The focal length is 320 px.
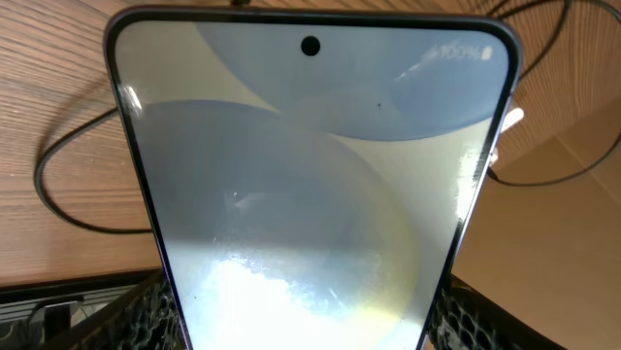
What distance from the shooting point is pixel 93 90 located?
0.638 feet

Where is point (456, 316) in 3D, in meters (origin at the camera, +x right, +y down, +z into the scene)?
(0.037, 0.035, 0.079)

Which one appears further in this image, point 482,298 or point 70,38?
point 70,38

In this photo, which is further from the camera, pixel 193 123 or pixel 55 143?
pixel 55 143

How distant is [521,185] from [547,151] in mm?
98

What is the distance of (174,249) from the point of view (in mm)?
78

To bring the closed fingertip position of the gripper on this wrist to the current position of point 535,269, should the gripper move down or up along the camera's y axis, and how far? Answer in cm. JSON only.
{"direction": "down", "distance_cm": 18.6}

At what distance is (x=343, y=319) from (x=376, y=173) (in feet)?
0.153

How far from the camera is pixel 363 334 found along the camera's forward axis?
92mm

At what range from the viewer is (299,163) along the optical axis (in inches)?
2.62

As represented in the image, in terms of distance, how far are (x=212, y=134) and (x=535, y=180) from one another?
35.05 inches

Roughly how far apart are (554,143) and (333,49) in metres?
0.894

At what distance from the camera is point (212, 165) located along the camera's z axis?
6.7 cm

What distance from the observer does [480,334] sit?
0.226ft

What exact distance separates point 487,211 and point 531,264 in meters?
0.153

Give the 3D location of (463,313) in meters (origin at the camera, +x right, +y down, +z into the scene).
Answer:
(0.037, 0.033, 0.076)

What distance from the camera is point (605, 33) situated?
399 millimetres

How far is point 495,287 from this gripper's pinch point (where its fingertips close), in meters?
0.857

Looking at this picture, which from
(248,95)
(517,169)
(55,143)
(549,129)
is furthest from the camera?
(517,169)

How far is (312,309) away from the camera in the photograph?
0.287ft

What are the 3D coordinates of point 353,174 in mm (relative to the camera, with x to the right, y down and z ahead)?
(9, 0, 68)

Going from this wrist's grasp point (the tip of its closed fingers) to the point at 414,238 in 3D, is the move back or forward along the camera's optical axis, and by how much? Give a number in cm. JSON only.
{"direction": "back", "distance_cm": 2.0}

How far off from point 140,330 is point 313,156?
0.057 metres

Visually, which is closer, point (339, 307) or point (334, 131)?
point (334, 131)

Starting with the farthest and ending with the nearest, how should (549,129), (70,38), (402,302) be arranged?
(549,129), (70,38), (402,302)

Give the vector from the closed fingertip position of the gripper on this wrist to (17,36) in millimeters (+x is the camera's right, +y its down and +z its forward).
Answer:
(-145, -103, 60)

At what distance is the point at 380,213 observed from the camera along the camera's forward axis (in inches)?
2.85
